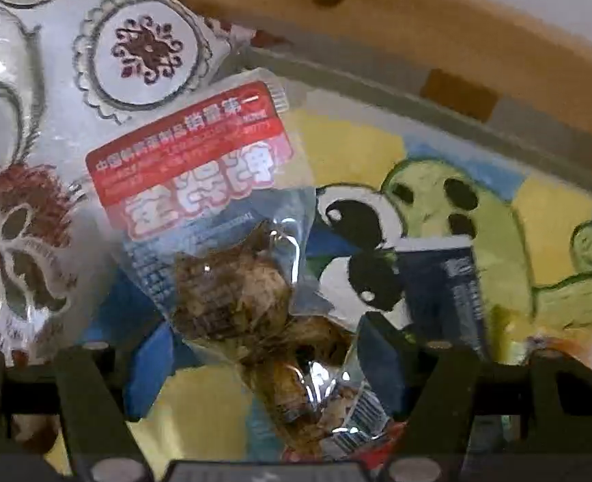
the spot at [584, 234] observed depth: 31.3 centimetres
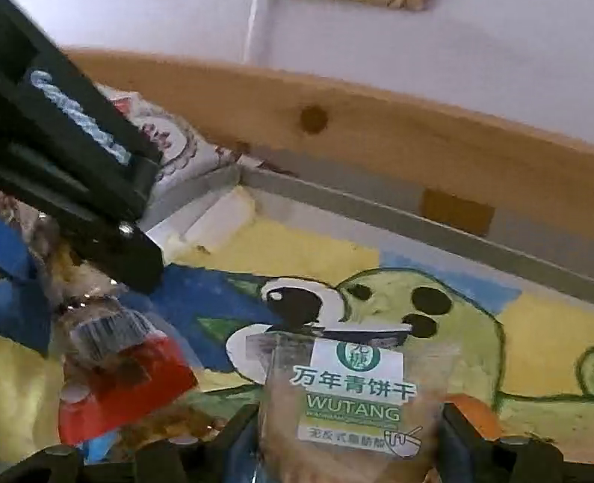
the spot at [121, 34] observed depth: 51.3 centimetres
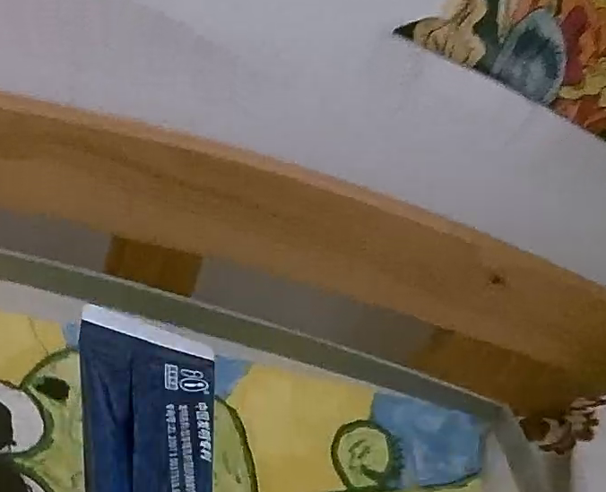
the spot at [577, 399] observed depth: 37.2 centimetres
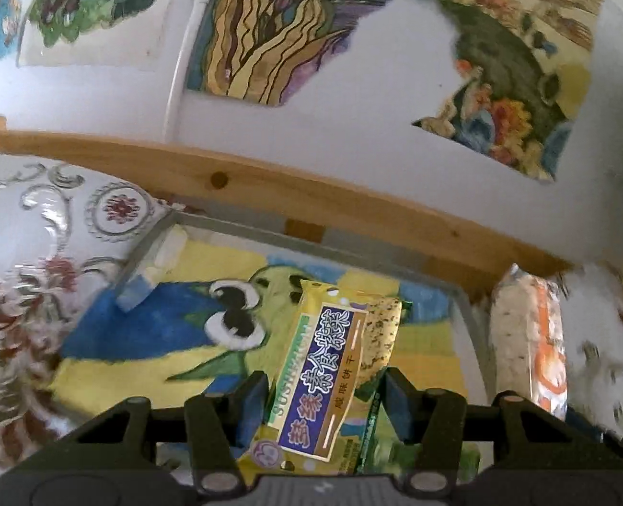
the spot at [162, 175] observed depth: 37.5 centimetres
